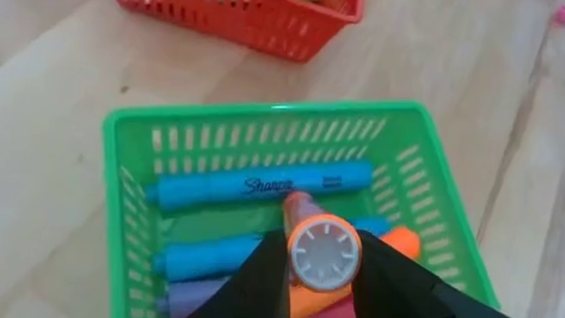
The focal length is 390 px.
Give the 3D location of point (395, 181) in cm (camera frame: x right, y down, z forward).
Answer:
(6.1, 1.2, 20.8)

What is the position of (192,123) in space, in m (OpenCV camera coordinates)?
(-0.040, -0.015, 0.173)

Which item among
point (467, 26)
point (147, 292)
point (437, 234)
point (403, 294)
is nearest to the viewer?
point (403, 294)

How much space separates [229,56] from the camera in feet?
0.826

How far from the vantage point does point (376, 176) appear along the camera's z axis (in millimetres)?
221

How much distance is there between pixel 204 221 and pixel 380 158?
10.3cm

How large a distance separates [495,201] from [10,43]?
0.316 metres

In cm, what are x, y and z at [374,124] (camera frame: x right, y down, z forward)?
(4.9, -1.8, 20.7)

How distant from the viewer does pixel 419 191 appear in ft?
0.638

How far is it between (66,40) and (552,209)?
0.341 meters

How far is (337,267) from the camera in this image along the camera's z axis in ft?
0.285

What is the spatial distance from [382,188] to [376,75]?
0.100 meters

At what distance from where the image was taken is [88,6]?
0.239 m

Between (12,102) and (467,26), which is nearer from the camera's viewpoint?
(12,102)

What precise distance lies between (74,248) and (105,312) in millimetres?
35

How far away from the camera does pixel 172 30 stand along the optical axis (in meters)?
0.248

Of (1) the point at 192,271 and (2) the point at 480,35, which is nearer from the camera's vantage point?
(1) the point at 192,271

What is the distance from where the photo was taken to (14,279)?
17.1cm

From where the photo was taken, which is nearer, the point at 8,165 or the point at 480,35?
the point at 8,165

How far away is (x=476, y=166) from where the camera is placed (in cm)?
27.2

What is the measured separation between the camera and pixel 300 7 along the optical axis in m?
0.214

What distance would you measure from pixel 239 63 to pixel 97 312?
164 mm

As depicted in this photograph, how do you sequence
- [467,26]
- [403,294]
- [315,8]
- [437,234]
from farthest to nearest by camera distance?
[467,26] > [315,8] > [437,234] > [403,294]
